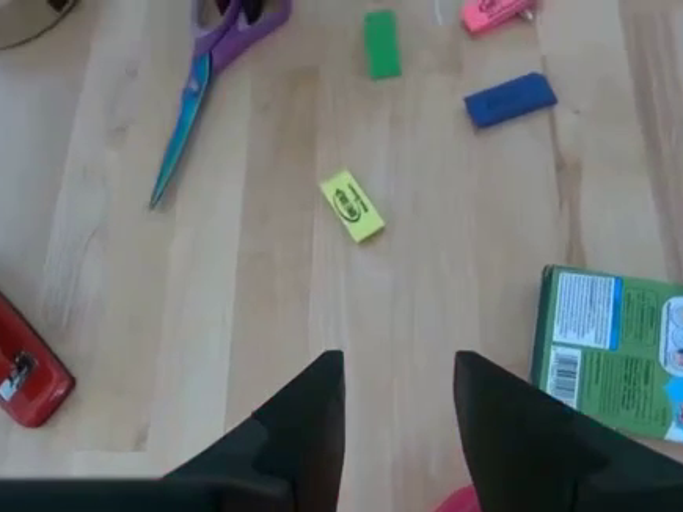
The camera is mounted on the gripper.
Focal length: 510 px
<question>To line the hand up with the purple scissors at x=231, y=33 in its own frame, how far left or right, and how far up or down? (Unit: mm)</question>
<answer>To line the gripper up with the purple scissors at x=231, y=33 in its own frame, it should move 98 mm to the left and 102 mm up.</answer>
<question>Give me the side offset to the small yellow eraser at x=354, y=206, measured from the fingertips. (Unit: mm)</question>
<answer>12 mm to the left to line up with the small yellow eraser at x=354, y=206.</answer>
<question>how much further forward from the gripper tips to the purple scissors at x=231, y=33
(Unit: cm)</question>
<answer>Something like 29.7 cm.</answer>
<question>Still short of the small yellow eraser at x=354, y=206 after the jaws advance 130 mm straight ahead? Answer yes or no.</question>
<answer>yes</answer>
